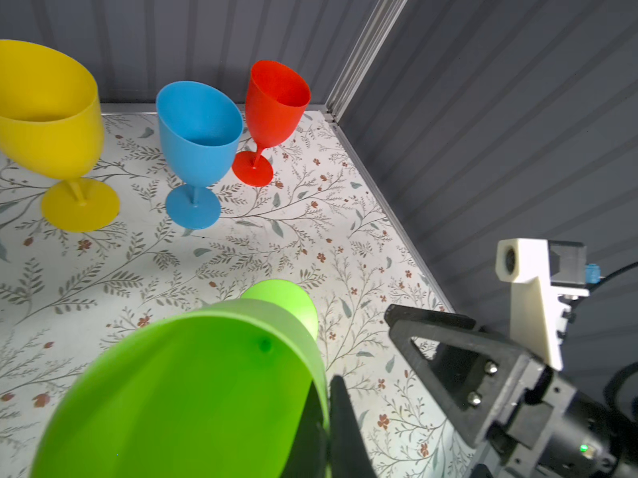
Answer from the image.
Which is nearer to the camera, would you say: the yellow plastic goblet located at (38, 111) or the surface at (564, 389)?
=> The surface at (564, 389), it seems.
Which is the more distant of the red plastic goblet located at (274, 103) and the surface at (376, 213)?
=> The surface at (376, 213) is deeper.
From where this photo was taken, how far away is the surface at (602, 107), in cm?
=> Somewhere near 36.2 centimetres.
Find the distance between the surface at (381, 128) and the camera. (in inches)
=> That's 25.6 inches.
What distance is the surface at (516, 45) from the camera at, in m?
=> Somewhere near 0.417 metres.
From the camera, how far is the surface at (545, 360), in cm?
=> 16.3 centimetres.
